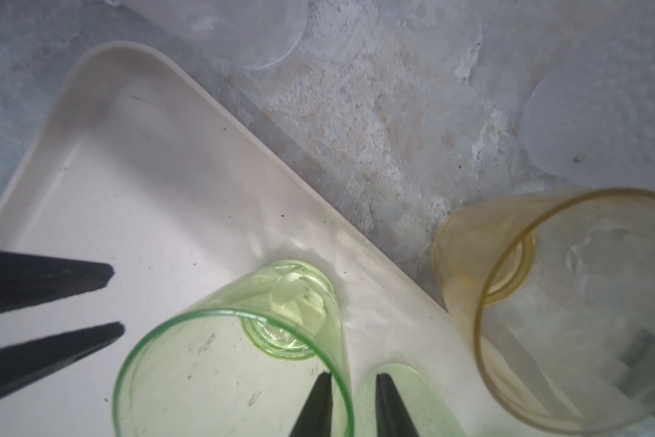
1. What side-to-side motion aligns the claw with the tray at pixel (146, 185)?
left 110 millimetres
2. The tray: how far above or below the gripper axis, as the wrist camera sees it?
up 46 millimetres
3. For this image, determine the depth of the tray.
144 millimetres
